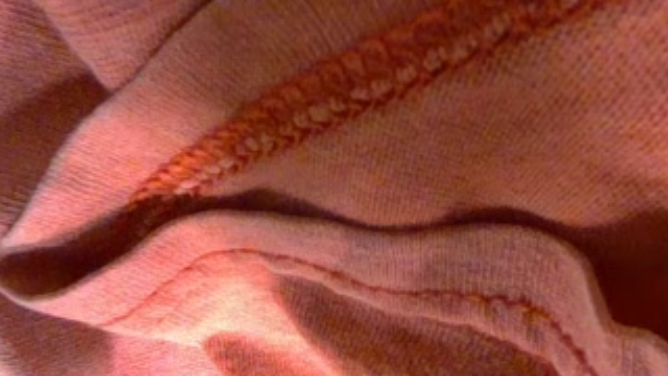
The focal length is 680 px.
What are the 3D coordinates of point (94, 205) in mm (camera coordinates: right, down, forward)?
(-26, 2, 79)

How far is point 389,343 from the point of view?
8.1cm

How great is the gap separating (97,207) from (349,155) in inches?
1.27

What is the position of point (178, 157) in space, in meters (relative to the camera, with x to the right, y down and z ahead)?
(-0.015, -0.003, 0.071)

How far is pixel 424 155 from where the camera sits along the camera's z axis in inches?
2.43

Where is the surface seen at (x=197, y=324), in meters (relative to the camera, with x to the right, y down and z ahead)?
(-0.019, 0.020, 0.099)

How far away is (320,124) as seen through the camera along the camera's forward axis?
62mm

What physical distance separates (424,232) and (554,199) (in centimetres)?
1.4

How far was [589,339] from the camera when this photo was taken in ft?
0.206

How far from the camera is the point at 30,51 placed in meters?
0.082

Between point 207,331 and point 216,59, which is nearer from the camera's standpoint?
point 216,59

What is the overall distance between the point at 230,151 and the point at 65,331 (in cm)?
5.2

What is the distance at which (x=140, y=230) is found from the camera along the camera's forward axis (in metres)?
0.082

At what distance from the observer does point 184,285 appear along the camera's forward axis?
8.8 centimetres

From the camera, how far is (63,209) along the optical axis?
0.080 metres

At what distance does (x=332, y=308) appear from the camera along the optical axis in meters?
0.084

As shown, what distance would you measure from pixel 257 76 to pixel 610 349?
41 mm

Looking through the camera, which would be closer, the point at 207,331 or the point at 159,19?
the point at 159,19

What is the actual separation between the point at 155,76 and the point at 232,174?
0.043ft
